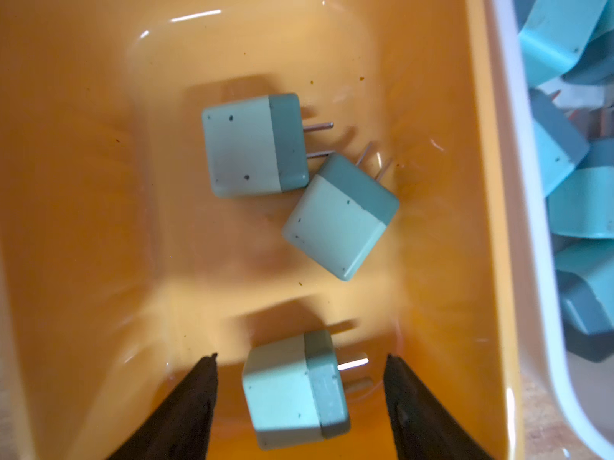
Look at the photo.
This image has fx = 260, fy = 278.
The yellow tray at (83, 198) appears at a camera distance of 4 in.
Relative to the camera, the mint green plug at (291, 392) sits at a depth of 5 in.
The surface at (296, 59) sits 6 in from the camera.
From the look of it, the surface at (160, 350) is 6 in from the camera.
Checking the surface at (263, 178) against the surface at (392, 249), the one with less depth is the surface at (263, 178).
